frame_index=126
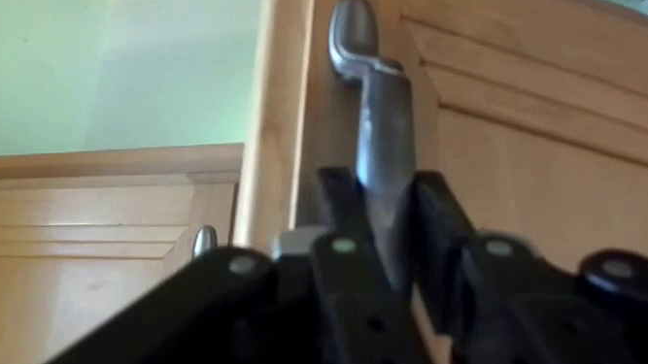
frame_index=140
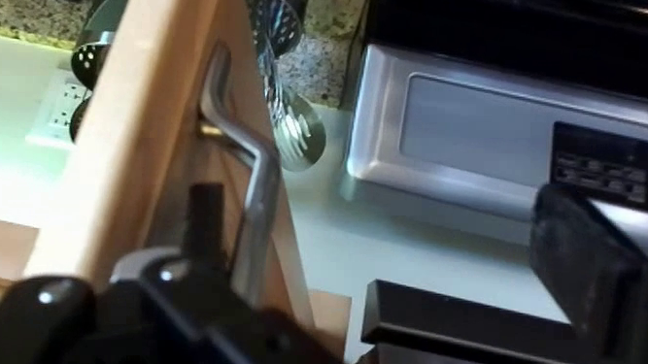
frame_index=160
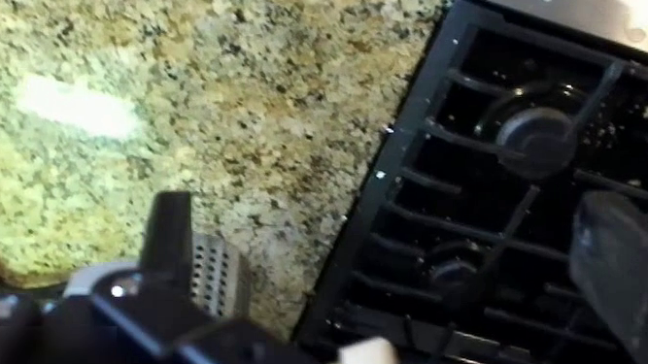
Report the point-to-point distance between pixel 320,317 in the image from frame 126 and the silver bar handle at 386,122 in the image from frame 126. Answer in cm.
Approx. 7.9 cm
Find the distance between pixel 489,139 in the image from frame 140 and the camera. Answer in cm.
Approx. 79.7 cm
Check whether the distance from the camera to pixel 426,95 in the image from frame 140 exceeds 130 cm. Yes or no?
No
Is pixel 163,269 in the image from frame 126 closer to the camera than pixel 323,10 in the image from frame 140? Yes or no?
Yes
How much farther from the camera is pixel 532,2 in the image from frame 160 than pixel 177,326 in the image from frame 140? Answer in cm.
56.3 cm
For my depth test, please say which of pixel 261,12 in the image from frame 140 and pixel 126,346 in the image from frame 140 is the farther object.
Pixel 261,12 in the image from frame 140
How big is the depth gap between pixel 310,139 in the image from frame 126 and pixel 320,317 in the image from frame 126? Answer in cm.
Approx. 7.9 cm
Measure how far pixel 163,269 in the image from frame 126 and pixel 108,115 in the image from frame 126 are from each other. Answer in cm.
Approx. 51.5 cm
